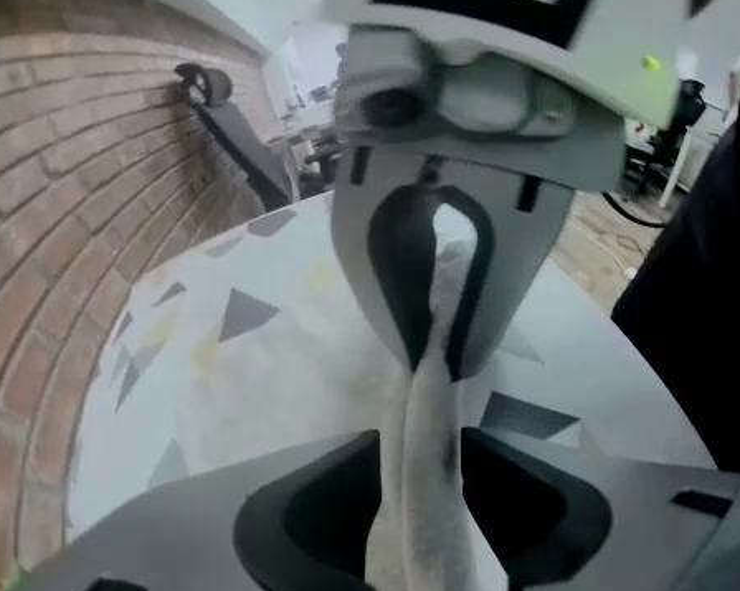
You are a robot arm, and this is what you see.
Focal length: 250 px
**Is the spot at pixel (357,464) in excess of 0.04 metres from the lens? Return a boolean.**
true

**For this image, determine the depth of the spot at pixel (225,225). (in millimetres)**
839 millimetres

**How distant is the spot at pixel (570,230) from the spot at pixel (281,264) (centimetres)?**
171.9 centimetres

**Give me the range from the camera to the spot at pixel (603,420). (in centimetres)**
9.8 centimetres

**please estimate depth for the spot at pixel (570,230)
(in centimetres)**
125.2 centimetres

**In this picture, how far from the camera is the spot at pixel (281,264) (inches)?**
11.7 inches

